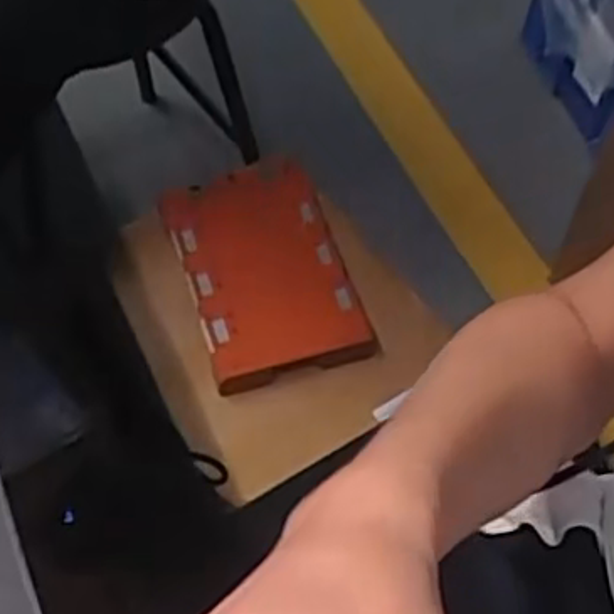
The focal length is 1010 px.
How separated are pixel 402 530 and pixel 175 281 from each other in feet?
2.717

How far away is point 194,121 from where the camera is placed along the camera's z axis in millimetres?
1607

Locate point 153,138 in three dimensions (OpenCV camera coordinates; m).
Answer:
(-0.243, -0.262, 1.603)

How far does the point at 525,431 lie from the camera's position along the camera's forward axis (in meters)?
0.397

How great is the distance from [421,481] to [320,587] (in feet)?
0.221

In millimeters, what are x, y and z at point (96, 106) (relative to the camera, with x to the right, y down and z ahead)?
(-303, -285, 1462)

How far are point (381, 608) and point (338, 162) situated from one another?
100.4 centimetres

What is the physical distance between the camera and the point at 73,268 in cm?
122.3

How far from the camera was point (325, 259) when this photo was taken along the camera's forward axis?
1105 millimetres

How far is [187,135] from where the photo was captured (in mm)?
1631

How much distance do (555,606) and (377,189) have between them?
781 millimetres

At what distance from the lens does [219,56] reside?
3.792ft

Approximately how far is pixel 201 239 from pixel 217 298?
90mm

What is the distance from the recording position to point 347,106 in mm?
1333

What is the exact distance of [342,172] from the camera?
1.205 metres

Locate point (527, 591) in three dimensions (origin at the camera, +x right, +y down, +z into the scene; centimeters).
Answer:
(11.1, 14.4, 50.7)

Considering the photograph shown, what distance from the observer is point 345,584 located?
0.794 ft
